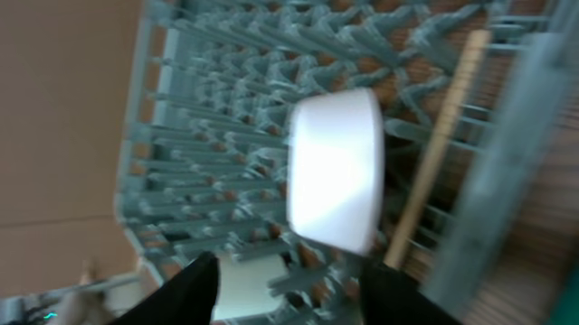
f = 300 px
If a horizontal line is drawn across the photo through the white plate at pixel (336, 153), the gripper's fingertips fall below it.
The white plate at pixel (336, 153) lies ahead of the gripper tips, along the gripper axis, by 4 in.
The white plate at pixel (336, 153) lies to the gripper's right.
